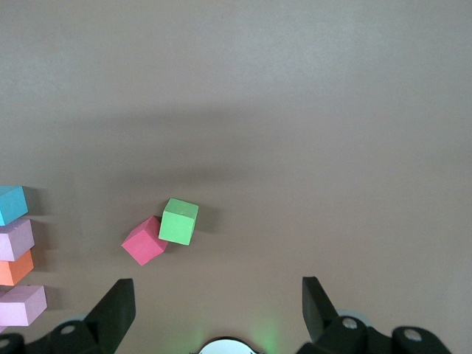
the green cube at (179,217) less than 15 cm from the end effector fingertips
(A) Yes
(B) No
B
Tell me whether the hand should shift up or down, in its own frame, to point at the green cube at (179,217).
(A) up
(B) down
B
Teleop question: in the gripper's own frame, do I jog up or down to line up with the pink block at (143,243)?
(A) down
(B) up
A
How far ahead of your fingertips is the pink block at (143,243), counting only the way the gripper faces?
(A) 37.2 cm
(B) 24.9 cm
A
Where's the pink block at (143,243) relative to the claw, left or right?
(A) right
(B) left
B
